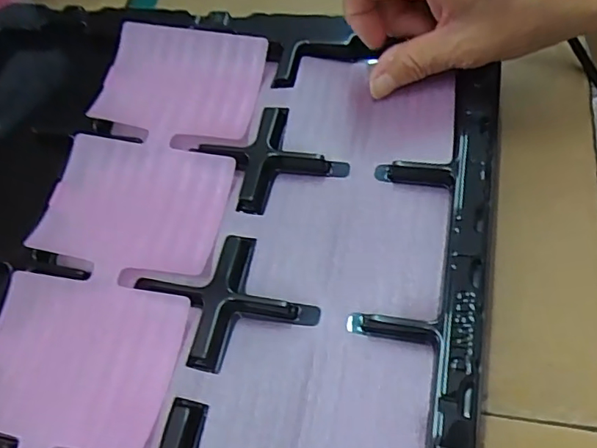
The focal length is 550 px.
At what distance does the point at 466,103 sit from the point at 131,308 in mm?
198

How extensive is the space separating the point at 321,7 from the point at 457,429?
0.361 metres

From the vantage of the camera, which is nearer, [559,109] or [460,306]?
[460,306]

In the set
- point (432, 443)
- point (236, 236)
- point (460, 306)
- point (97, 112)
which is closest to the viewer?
point (432, 443)

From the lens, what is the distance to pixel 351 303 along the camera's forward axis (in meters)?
0.254

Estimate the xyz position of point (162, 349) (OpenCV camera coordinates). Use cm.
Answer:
(-6.0, 5.6, 24.5)

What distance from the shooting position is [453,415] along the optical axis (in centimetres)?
21.6

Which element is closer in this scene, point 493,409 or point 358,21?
point 493,409

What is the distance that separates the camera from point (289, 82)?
12.51 inches

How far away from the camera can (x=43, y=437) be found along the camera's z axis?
0.226 metres

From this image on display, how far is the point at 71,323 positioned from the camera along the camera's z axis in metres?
0.254

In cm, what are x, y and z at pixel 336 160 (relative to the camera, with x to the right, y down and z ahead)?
(2.0, -3.4, 29.5)

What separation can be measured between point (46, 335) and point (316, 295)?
0.410 ft

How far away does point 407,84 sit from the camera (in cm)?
30.6

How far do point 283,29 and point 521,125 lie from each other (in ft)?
0.512

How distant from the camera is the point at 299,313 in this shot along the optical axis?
0.842 ft

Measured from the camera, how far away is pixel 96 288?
0.260m

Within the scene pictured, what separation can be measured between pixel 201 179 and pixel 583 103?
8.93 inches

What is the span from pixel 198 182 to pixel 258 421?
0.127 metres

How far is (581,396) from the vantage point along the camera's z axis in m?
0.252

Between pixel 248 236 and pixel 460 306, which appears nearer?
pixel 460 306

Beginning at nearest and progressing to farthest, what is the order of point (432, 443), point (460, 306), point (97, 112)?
point (432, 443), point (460, 306), point (97, 112)

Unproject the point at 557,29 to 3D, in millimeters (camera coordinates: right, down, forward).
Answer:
(125, -94, 267)
